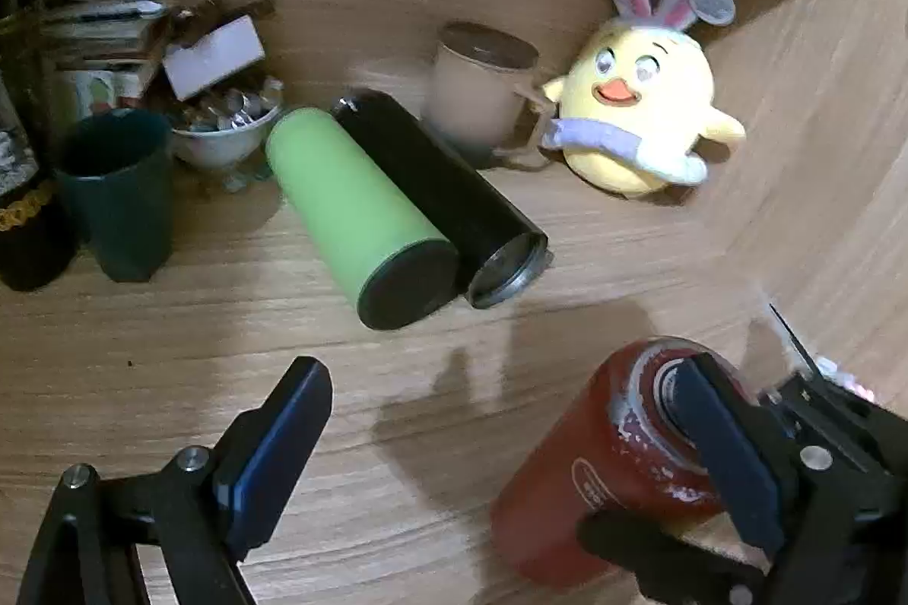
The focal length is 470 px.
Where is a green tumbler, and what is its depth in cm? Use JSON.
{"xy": [389, 260], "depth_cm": 23.0}
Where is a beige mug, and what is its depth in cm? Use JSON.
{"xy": [483, 85], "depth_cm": 37.3}
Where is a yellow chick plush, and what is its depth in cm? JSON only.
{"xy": [635, 102], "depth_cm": 40.5}
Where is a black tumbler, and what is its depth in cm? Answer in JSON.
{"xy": [503, 249], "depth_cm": 27.4}
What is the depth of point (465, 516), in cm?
19.1
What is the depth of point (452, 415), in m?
0.23
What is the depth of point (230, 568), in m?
0.05
